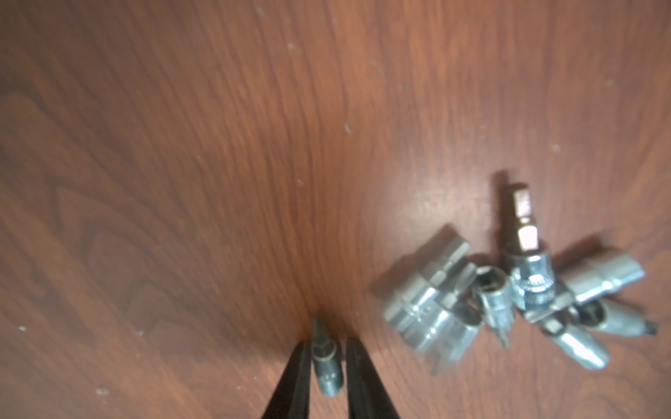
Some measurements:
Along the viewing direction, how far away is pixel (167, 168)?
Looks like 3 inches.
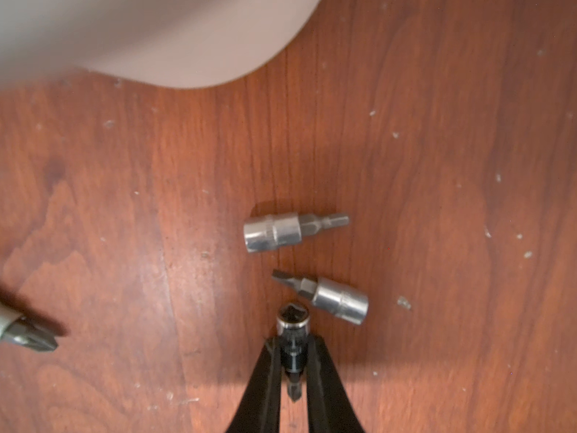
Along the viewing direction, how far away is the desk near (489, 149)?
Looks like 3 inches.
